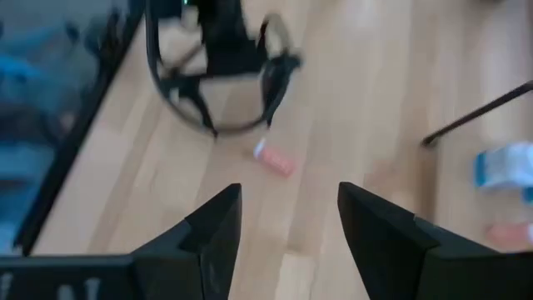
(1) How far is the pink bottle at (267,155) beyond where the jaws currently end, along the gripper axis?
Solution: 290 mm.
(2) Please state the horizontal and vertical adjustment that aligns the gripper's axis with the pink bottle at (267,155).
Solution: 7 mm left, 101 mm down.
